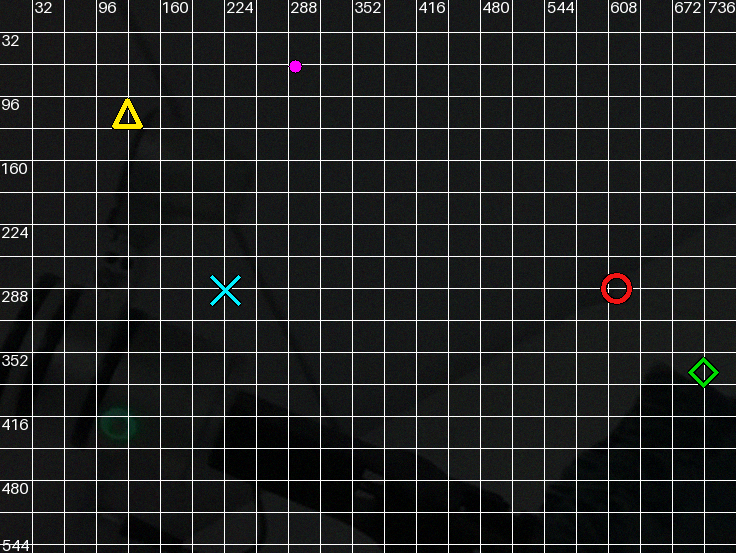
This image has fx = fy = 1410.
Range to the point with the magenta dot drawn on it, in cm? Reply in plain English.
The distance between the lens and the point with the magenta dot drawn on it is 84.3 cm.
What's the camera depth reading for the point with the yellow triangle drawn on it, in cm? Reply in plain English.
The camera's distance to the point with the yellow triangle drawn on it comes out to 81.3 cm.
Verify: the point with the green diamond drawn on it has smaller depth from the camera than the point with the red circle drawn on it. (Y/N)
Y
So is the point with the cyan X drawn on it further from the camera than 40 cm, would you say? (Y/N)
Y
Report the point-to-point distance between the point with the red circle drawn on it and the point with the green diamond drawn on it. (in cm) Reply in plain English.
The Euclidean distance from the point with the red circle drawn on it to the point with the green diamond drawn on it measures 19.4 cm.
